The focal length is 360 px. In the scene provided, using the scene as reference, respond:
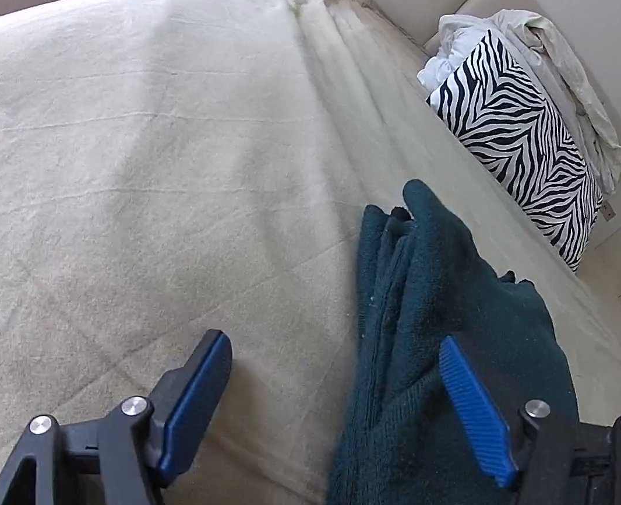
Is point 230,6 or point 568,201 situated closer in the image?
point 230,6

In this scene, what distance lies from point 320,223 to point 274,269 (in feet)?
0.16

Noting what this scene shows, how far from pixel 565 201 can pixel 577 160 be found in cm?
11.8

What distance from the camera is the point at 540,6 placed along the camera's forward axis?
1.06 m

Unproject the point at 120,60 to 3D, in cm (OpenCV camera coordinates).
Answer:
(-11.1, -10.8, 16.3)

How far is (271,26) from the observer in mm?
319

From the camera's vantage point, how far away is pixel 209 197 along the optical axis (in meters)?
0.15

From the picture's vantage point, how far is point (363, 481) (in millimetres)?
102

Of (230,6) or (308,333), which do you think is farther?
(230,6)

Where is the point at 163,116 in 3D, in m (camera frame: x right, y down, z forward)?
(-0.075, -0.068, 0.161)

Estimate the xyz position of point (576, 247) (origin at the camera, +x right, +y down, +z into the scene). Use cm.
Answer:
(61.4, -0.6, 66.2)

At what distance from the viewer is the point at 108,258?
107 millimetres

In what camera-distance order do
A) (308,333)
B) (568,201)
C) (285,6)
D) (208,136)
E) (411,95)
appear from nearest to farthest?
(308,333), (208,136), (285,6), (411,95), (568,201)

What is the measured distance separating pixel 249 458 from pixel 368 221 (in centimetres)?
14.1

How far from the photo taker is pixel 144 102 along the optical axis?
157 mm

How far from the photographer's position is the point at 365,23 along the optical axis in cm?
78.2

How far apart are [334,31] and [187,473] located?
570mm

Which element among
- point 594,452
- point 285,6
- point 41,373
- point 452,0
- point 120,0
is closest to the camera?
point 594,452

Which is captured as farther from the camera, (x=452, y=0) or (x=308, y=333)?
(x=452, y=0)

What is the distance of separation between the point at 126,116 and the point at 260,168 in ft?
0.25

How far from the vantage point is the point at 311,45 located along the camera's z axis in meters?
0.37

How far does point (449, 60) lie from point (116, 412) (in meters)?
0.83

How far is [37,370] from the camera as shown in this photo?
75 mm
